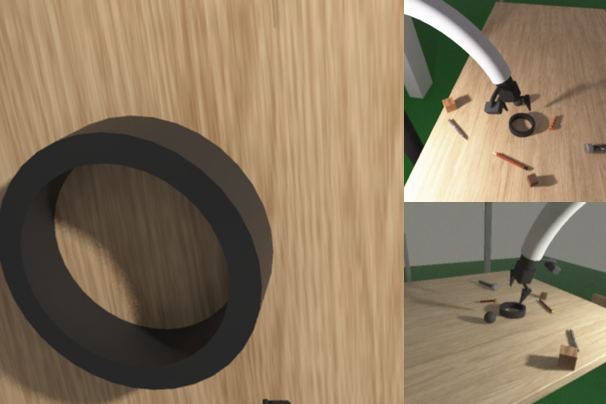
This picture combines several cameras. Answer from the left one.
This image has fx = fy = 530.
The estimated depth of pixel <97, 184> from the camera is 20 cm.
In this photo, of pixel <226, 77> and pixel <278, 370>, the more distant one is pixel <278, 370>.
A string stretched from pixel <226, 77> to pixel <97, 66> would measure 4 cm.
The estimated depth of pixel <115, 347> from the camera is 20 cm.
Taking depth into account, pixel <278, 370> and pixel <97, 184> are 10 cm apart.
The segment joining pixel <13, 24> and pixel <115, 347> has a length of 12 cm.
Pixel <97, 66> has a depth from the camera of 18 cm.
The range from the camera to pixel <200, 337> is 19 cm.
